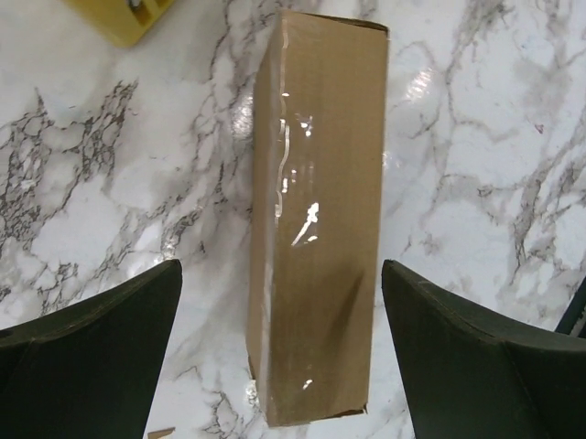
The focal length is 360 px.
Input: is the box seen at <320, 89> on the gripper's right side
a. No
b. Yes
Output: b. Yes
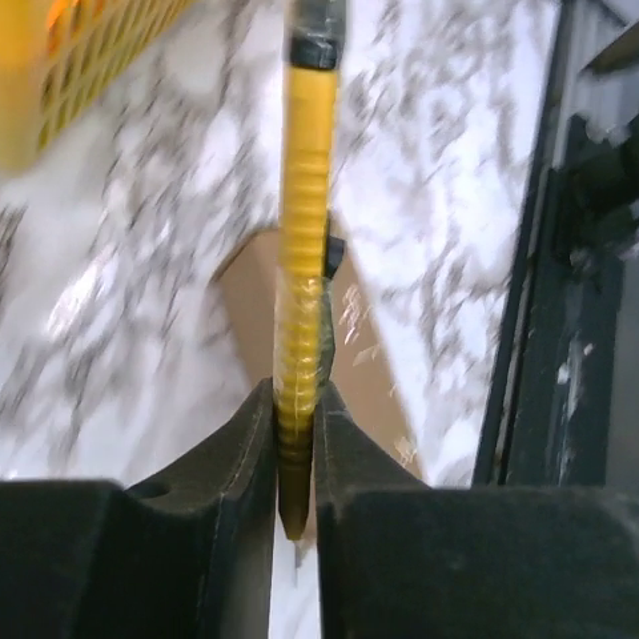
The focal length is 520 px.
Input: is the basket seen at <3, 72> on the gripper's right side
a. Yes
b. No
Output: b. No
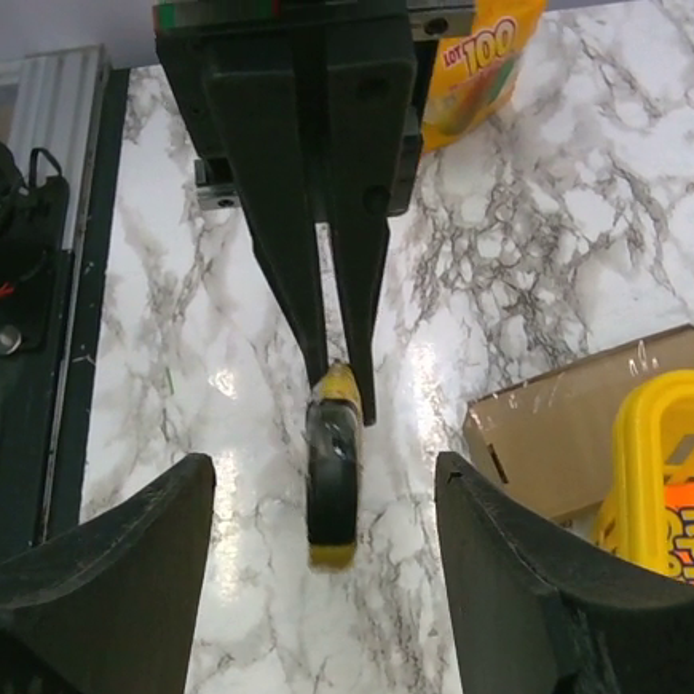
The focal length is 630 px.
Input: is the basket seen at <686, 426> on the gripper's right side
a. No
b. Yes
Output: b. Yes
